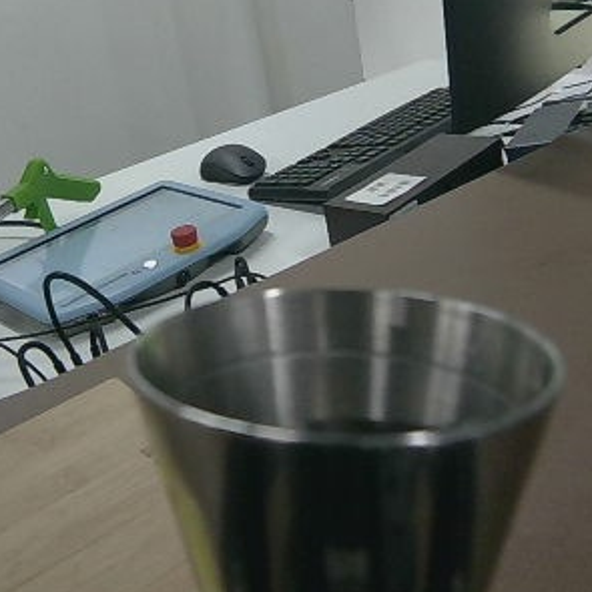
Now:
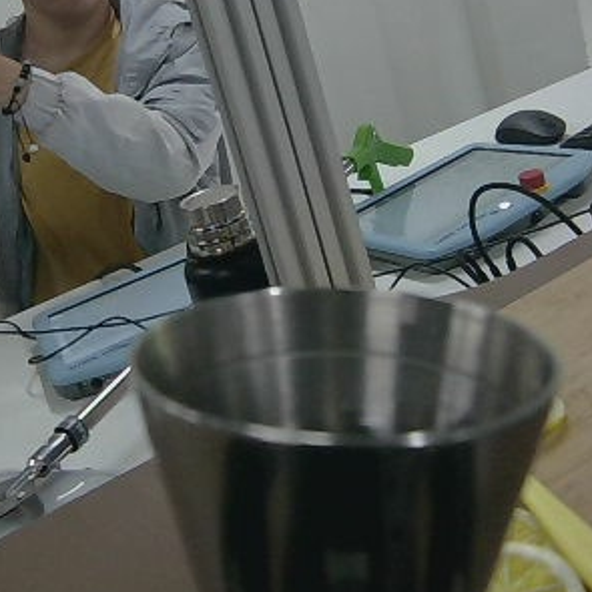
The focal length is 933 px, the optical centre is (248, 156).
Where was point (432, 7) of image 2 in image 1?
[219, 5]
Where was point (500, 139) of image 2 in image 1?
[201, 174]
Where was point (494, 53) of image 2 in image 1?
[280, 56]
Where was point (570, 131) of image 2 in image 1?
[269, 171]
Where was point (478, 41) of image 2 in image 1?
[265, 43]
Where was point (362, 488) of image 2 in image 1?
on the gripper
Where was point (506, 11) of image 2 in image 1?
[291, 16]
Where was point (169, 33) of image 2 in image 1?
out of view
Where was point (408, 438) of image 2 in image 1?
on the gripper
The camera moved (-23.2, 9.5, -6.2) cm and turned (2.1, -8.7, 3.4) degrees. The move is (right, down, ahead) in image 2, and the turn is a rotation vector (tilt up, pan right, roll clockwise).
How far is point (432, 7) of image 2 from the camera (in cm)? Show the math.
Same point in image 1: (219, 5)
Lens distortion: small
Corrected for the turn = (219, 5) rotated by (-2.1, 8.7, -3.4) degrees = (353, 37)
Parallax in x = 353 - 432 = -79 px
Pixels from centre = 353 - 248 = 105 px
Depth = (focal length * move right - pixels from centre * move ahead) / parallax = (933 * (-23.2) - 105 * (-6.2)) / (-79) = (-21645.6 - (-651)) / (-79) = -20994.6 / (-79) = 265.8 cm
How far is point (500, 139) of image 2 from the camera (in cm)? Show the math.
Same point in image 1: (201, 174)
Lens distortion: small
Corrected for the turn = (201, 174) rotated by (-2.1, 8.7, -3.4) degrees = (345, 207)
Parallax in x = 345 - 500 = -155 px
Pixels from centre = 345 - 248 = 97 px
Depth = (focal length * move right - pixels from centre * move ahead) / parallax = (933 * (-23.2) - 97 * (-6.2)) / (-155) = (-21645.6 - (-601.4)) / (-155) = -21044.2 / (-155) = 135.8 cm
